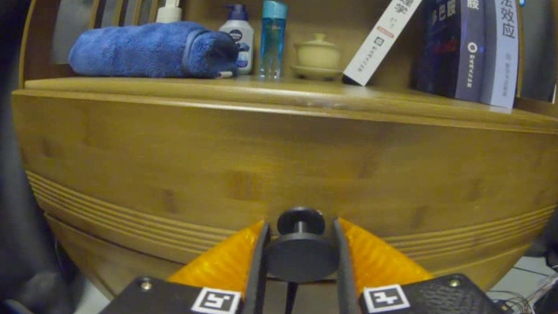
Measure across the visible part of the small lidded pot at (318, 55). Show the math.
Actual size: about 7.1 cm
Edges: (295, 56), (341, 56)
Size in pixels = 341 - 295 = 46 px
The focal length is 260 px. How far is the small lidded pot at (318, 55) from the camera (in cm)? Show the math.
Distance = focal length * actual size / size in pixels = 260 * 7.1 / 46 = 40.1 cm
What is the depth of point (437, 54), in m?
0.33
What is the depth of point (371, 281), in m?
0.08
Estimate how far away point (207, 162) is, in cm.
14.6
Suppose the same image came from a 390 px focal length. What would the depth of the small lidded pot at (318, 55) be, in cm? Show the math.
Distance = focal length * actual size / size in pixels = 390 * 7.1 / 46 = 60.2 cm
